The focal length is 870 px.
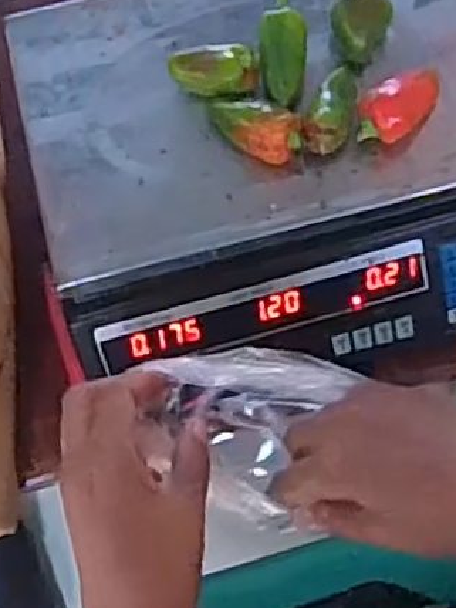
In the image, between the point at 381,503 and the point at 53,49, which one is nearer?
the point at 381,503

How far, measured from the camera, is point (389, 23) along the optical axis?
61.4 cm

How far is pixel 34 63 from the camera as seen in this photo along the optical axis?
2.083 feet

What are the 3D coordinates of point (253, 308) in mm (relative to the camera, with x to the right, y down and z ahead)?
(18, 3, 611)

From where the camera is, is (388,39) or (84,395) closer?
(84,395)

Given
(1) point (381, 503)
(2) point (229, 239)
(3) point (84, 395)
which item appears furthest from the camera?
(2) point (229, 239)

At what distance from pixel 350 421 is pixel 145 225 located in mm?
248

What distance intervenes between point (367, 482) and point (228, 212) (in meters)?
0.255

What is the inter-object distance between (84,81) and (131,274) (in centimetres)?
15.2

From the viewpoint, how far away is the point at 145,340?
1.991 feet

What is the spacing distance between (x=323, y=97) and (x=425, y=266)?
14.0 centimetres

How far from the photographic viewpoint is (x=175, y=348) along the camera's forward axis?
61.1 centimetres

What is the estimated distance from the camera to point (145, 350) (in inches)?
23.93

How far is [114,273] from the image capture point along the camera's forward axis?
587 mm

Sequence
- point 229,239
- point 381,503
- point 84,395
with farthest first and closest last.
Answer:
point 229,239, point 84,395, point 381,503

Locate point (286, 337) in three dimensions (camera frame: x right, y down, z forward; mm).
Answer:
(42, 24, 621)

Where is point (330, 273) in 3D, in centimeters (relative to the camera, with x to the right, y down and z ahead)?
(7.2, -2.2, 60.9)

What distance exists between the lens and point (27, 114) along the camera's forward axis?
24.30 inches

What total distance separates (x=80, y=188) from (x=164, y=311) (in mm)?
104

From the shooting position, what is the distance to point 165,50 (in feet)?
2.060

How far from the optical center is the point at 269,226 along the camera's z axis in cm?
58.5

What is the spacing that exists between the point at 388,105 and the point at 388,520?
295 millimetres
